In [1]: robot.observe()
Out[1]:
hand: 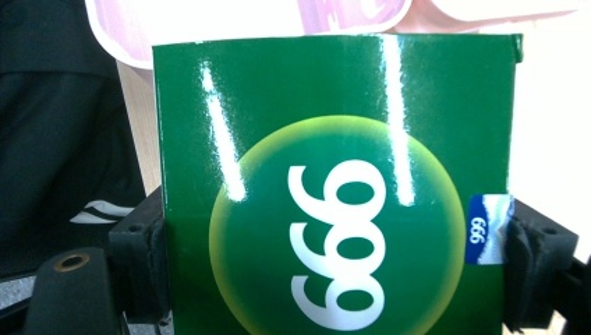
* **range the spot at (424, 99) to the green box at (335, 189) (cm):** 2.7
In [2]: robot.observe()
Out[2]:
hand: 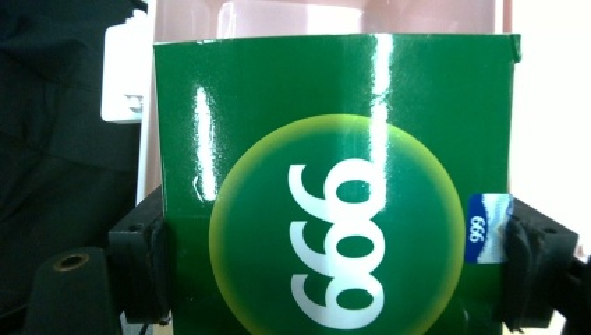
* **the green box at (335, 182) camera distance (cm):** 6.6
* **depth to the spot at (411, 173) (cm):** 6.6
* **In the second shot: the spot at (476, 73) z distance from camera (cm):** 6.3
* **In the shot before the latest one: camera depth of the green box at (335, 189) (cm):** 6.6
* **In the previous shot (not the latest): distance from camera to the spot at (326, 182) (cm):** 6.6
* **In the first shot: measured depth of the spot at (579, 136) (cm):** 31.5
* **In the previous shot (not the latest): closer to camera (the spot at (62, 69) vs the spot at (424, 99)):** spot at (424, 99)
